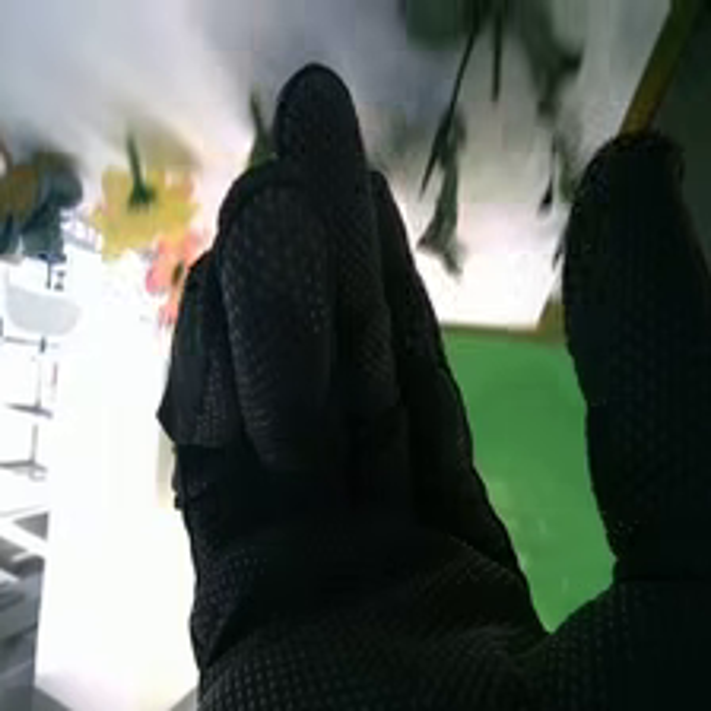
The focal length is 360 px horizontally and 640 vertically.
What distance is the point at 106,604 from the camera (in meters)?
2.74

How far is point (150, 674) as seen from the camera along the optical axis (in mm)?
2672

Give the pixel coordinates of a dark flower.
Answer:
[49, 207]

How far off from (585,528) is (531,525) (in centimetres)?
14.8

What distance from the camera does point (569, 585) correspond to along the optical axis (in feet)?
3.48

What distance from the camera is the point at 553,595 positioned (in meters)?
1.07

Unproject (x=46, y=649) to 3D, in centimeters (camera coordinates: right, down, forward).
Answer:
(-250.9, 133.6, 285.5)

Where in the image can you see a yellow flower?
(141,207)

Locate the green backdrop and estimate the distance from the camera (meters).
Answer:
[534, 477], 1.093 meters

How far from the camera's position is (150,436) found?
270.3 centimetres

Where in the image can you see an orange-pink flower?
(172,261)

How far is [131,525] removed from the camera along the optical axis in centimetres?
271.8

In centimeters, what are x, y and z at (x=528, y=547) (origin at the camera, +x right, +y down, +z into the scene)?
(51.9, 33.5, 109.3)

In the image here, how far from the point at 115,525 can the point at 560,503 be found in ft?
9.95

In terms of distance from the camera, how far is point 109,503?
276.2 centimetres

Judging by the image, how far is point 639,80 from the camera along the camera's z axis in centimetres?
8.8
